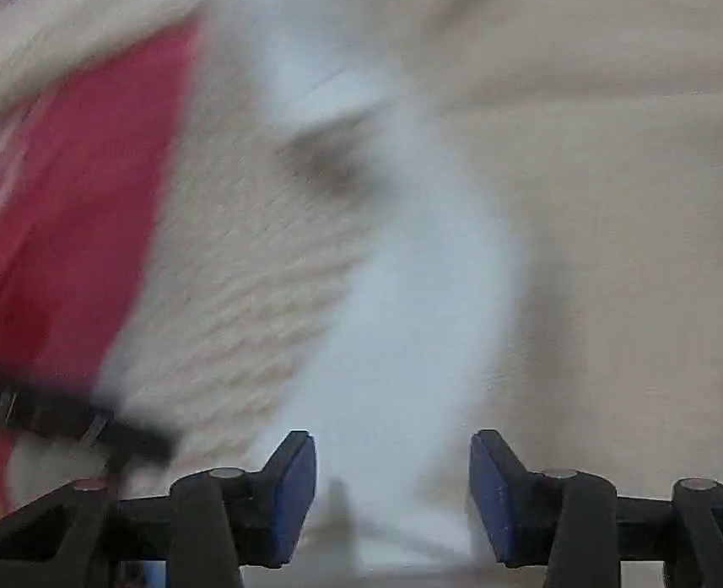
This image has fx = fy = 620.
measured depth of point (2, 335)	33.2 cm
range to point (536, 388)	24.3 cm
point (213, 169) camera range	32.7 cm
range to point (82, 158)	36.3 cm
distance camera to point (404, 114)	30.5 cm
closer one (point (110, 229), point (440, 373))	point (440, 373)
